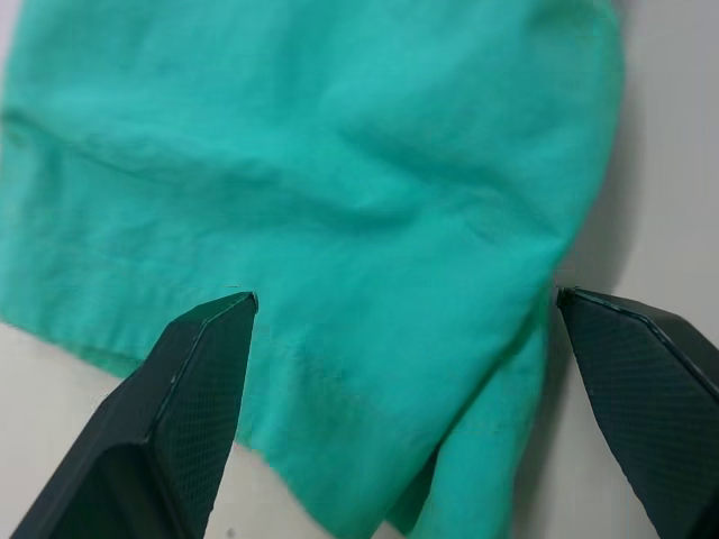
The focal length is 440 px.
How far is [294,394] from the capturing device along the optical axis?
0.378 feet

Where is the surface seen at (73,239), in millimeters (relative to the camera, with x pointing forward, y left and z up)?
(143, 93, 9)

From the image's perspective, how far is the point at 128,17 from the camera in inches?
5.15

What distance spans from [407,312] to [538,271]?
31mm

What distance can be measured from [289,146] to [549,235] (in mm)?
65

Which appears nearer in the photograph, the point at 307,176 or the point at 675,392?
the point at 675,392

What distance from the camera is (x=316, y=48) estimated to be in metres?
0.11

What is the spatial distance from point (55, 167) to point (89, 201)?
0.02 meters

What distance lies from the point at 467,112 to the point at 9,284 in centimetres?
15.6

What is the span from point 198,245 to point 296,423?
2.29 inches

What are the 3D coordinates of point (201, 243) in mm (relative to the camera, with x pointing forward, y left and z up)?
(129, 46, 7)

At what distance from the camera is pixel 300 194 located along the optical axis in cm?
11.1

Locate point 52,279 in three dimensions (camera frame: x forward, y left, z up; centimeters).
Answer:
(14.4, 10.2, -0.3)

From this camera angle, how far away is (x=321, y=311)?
0.374ft

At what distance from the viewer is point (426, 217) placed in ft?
0.33

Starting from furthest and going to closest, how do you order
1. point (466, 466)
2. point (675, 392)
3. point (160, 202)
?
point (160, 202), point (466, 466), point (675, 392)

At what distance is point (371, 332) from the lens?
0.11 metres

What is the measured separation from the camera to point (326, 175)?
0.11 meters

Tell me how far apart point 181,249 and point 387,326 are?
0.222 ft

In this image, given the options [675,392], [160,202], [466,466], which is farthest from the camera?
[160,202]

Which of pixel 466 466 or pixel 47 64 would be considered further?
pixel 47 64

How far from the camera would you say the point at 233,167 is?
0.12 m

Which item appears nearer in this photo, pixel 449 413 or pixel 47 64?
pixel 449 413
